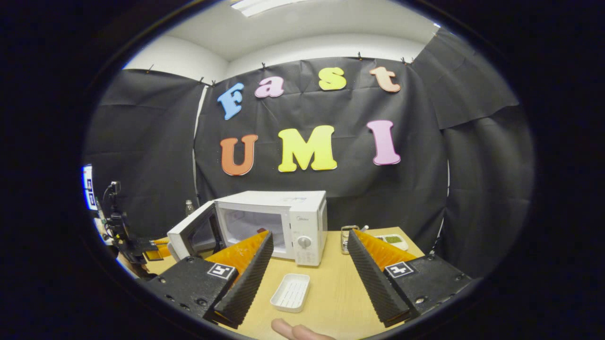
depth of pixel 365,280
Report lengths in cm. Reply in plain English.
It's about 7.9 cm away.
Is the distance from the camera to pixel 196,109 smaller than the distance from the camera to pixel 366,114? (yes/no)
No.
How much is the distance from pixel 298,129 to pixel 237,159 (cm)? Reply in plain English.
They're about 48.2 cm apart.
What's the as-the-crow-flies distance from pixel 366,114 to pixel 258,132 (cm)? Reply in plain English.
Just about 71.8 cm.
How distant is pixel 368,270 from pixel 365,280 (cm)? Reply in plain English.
Straight line: 1.4 cm.
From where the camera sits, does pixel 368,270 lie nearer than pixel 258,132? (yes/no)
Yes.
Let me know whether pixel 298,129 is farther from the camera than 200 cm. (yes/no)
No.
